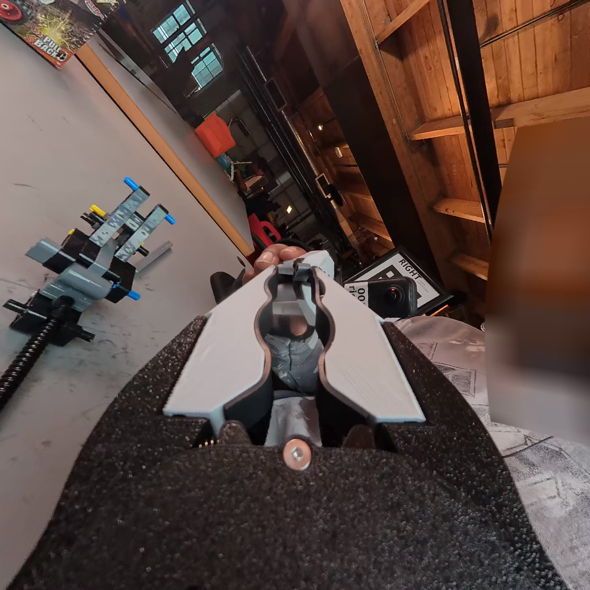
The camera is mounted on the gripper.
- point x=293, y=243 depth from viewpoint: 25.5 centimeters
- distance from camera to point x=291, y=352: 34.3 centimeters
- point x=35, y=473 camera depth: 10.3 centimeters
